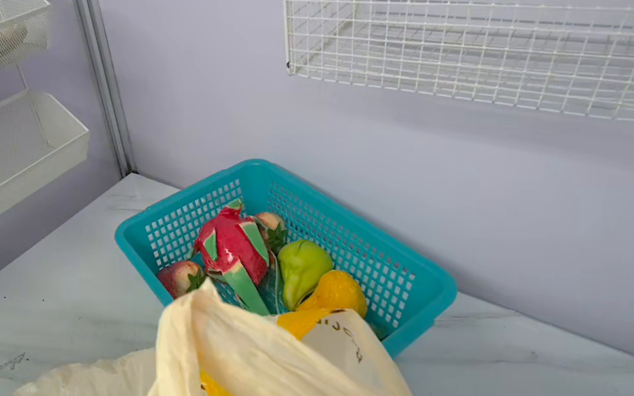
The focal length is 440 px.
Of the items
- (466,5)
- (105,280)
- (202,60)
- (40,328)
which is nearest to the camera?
(466,5)

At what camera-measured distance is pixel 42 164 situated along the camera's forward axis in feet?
1.771

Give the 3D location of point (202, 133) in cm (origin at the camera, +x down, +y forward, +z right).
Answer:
(-10.5, 74.0, -20.1)

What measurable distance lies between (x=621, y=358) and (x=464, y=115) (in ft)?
0.986

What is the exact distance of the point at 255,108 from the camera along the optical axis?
2.191ft

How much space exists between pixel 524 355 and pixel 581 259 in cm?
11.6

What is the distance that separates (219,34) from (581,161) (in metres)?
0.451

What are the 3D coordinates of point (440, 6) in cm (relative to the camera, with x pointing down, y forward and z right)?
(-17.9, 49.6, 11.4)

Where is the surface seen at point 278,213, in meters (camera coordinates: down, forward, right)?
(0.023, 0.670, -0.064)

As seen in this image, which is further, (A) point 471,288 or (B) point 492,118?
(A) point 471,288

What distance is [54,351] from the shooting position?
1.665 ft

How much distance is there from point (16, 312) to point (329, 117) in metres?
0.525

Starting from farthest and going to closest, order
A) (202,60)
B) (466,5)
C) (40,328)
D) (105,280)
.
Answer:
(202,60) > (105,280) > (40,328) > (466,5)

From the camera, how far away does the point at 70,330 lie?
1.752 ft

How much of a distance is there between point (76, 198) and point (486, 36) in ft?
2.290

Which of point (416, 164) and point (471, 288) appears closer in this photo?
point (416, 164)

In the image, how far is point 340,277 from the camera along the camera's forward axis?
552 mm

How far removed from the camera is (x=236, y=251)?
0.558 metres

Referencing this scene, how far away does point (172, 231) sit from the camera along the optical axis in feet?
1.990

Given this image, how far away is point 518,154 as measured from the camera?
54.5 centimetres

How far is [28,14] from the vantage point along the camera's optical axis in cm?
47.3

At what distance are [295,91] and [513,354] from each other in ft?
1.301

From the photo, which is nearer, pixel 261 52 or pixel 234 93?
pixel 261 52
